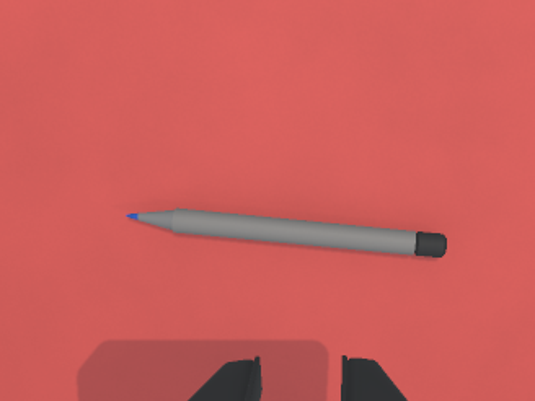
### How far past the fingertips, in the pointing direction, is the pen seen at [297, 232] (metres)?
Still 0.08 m.

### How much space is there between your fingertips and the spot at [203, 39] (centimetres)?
I estimate 10 cm.

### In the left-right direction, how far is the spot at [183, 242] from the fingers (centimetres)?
4 cm left, approximately.

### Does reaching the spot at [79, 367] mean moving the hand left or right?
I'm going with left.

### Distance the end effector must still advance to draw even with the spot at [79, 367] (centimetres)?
8 cm or so.

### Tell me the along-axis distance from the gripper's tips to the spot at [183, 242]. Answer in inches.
Estimated 3 in.

